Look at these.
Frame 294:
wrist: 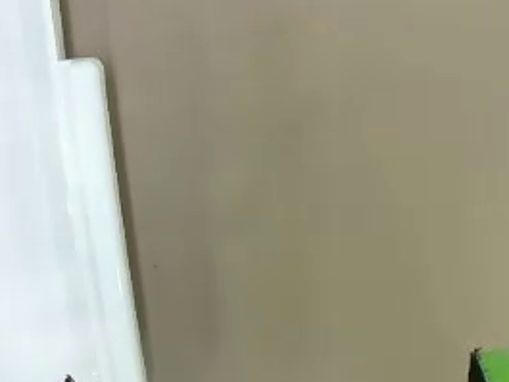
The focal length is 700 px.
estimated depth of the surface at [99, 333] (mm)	278
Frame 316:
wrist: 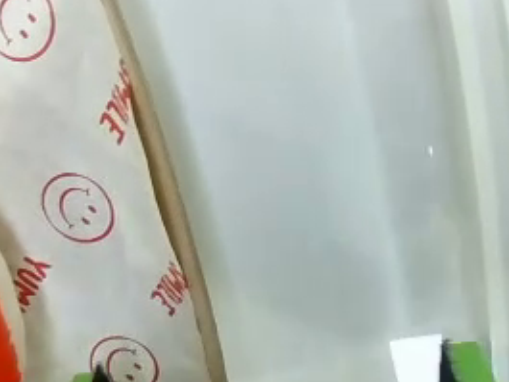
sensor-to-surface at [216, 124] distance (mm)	144
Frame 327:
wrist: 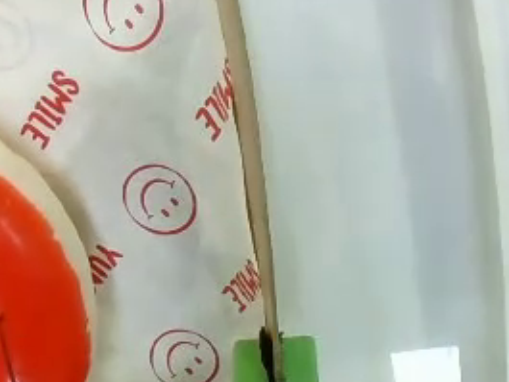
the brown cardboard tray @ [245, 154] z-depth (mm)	147
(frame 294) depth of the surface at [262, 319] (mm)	305
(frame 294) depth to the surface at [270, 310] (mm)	304
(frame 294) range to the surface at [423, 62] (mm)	270
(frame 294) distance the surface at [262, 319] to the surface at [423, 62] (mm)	131
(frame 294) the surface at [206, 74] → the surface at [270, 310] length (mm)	107
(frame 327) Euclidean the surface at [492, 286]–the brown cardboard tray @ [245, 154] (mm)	67
